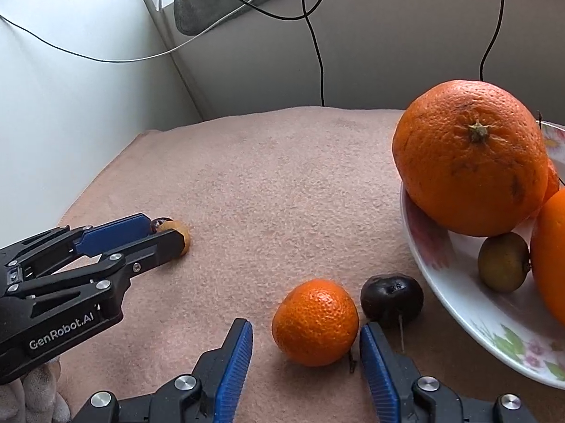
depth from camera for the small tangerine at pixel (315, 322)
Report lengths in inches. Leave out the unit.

4.2

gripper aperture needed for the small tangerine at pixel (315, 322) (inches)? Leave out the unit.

1.4

